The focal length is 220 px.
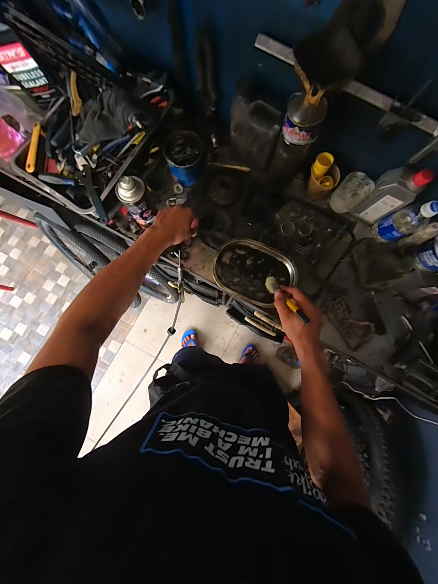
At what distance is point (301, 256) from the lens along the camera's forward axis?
23.56 inches

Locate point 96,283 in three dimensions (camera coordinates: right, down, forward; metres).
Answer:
(-0.205, -0.014, 0.369)

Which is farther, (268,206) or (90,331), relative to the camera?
(268,206)

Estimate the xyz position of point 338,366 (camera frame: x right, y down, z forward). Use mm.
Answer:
(622, 389, 1148)

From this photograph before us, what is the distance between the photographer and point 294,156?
0.53 meters

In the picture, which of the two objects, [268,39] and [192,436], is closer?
[192,436]

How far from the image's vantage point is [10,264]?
151.0 cm

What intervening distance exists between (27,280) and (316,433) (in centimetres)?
185.1

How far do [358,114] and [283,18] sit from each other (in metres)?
0.24

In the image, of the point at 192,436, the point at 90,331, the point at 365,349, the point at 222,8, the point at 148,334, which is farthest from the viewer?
the point at 148,334

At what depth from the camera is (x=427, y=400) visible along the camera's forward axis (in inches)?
21.62

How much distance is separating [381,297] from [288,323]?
33.2 centimetres

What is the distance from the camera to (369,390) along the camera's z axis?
102.2 cm

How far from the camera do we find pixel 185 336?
1413 millimetres

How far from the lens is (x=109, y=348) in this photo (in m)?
1.41

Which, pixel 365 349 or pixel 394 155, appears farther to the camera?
pixel 365 349

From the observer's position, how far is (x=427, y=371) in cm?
54.5

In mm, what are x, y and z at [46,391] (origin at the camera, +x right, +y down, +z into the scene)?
(-181, 104, 231)

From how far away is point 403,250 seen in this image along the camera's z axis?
58.3 centimetres

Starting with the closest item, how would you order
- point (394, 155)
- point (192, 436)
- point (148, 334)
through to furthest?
point (192, 436)
point (394, 155)
point (148, 334)

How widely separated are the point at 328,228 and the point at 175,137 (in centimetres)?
46.8

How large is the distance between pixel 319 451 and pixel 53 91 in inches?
43.11

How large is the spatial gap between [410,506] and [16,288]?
230.3cm
